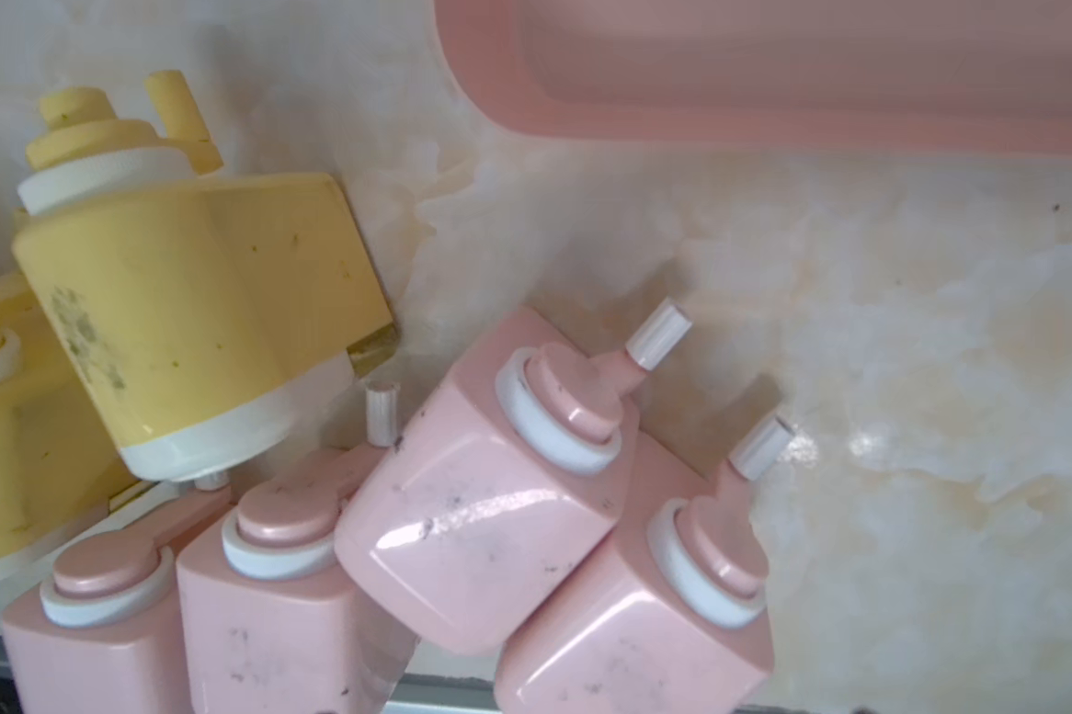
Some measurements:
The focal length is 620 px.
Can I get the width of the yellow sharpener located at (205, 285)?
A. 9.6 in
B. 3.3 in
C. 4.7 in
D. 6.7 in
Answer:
B. 3.3 in
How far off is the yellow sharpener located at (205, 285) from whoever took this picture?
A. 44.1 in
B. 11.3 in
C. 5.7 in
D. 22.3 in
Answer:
C. 5.7 in
